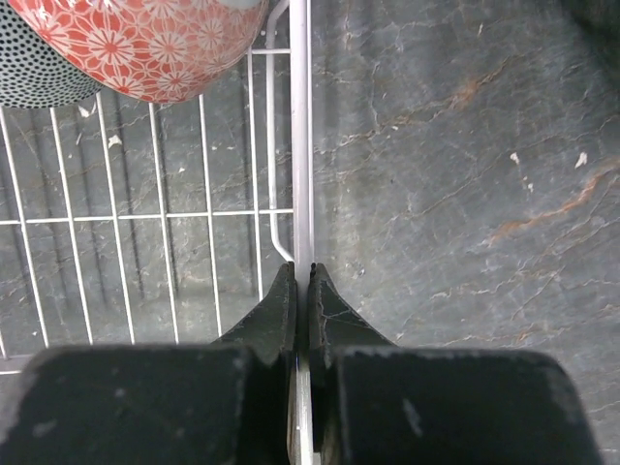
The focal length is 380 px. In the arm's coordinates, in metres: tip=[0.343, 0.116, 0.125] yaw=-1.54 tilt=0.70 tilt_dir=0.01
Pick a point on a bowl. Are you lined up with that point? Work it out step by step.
Bowl: pixel (156, 50)
Spot straight below the gripper: (303, 227)
Gap right in the picture ≈ -0.049 m
Gap up in the picture ≈ 0.081 m
Picture right, in the arm's axes = (cos(yaw), sin(yaw)) = (cos(-1.54), sin(-1.54)) = (0.031, -1.000)
Picture up, in the arm's axes = (-sin(yaw), cos(yaw)) = (1.000, 0.031)
Move = gap right × picture right + gap up × picture up = -0.049 × (0.031, -1.000) + 0.081 × (1.000, 0.031) = (0.079, 0.052) m
New position = tip + move = (0.343, 0.116) + (0.079, 0.052) = (0.422, 0.168) m
Distance to move = √(0.079² + 0.052²) = 0.095 m
Lined up (within 0.02 m)? 0.095 ≥ 0.02, so no
